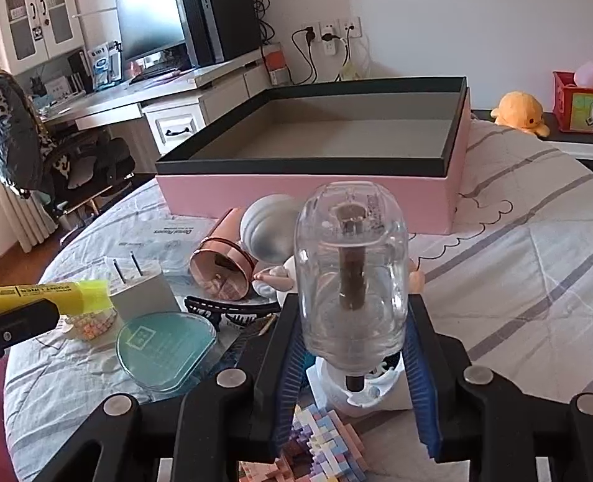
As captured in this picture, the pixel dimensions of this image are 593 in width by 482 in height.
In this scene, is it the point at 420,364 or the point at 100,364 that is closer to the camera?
the point at 420,364

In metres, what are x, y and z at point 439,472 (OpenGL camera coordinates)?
(0.057, -0.101, -0.134)

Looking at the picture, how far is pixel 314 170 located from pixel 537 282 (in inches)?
6.93

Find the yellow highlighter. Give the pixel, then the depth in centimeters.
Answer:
[41,295], 19.3 centimeters

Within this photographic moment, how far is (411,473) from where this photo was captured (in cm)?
13.8

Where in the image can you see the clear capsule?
(351, 275)

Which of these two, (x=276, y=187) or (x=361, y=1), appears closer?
(x=276, y=187)

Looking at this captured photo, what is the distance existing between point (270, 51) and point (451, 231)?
140.0cm

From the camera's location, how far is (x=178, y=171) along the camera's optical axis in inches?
14.01

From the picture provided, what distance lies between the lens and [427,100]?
16.79 inches

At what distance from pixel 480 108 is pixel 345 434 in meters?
1.441

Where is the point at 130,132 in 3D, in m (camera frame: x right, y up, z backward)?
(-1.122, 0.688, -2.305)

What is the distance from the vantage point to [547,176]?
0.285 m

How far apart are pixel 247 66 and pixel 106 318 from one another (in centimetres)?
133.3

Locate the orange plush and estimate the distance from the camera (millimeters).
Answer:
(521,111), 962 millimeters

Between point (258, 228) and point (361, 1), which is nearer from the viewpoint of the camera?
point (258, 228)

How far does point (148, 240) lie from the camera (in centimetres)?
29.8

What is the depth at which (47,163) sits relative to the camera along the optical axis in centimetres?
149.9

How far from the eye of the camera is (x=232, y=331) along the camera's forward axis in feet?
0.783

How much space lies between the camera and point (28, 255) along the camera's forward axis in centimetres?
205.5
